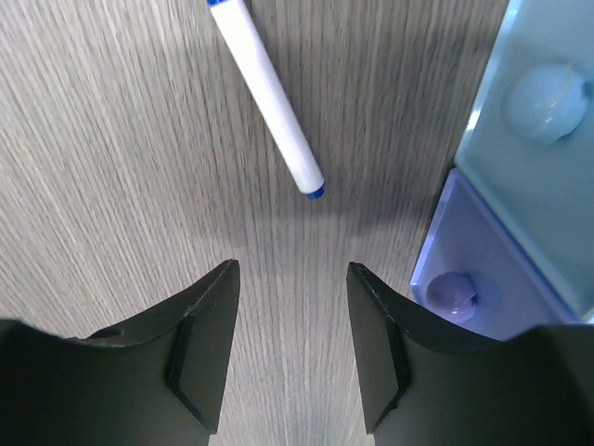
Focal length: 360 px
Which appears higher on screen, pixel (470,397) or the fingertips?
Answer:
the fingertips
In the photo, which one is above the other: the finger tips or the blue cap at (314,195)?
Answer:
the blue cap at (314,195)
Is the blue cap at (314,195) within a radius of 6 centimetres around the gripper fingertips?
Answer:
yes
